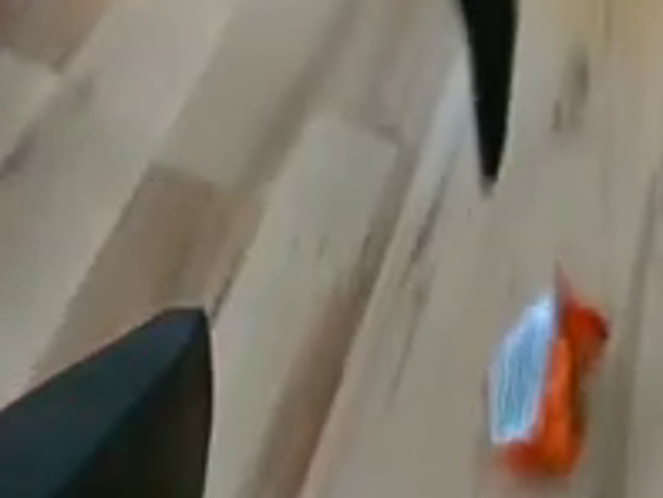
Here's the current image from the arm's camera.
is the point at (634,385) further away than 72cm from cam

no

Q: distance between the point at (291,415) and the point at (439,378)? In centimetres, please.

approximately 5.2cm

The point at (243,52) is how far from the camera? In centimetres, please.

approximately 42.0cm

